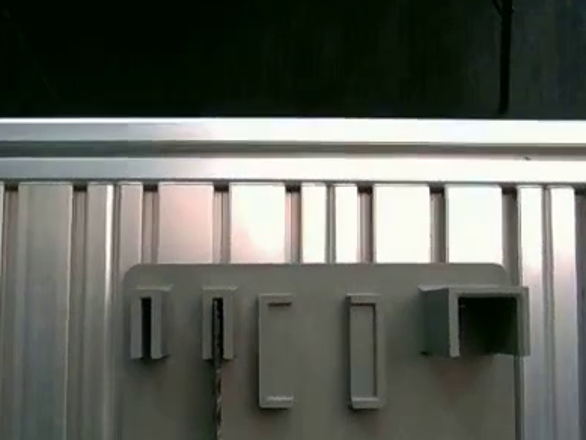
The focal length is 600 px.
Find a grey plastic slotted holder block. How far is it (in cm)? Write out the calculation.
Position in the image: (336, 410)
Edge pixels: (119, 436), (514, 436)
Size in the image = 514 - 119 = 395 px
Physical size ≈ 21.0 cm
Depth = focal length * physical size / size in the image = 600 * 21.0 / 395 = 31.9 cm
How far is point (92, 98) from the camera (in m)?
1.18
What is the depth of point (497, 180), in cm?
32.8
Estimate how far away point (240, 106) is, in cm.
117.4
